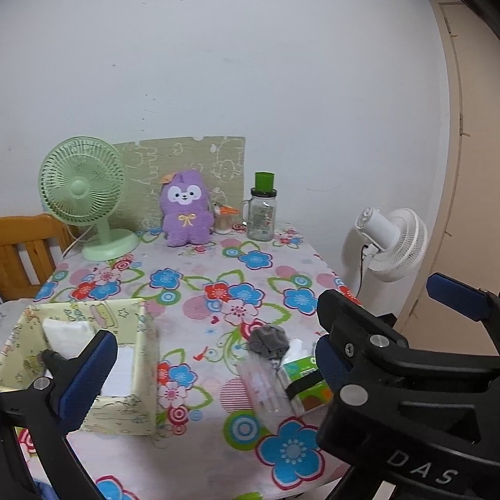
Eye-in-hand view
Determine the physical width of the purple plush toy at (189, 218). approx. 12.7 cm
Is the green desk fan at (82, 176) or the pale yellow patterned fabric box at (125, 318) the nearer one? the pale yellow patterned fabric box
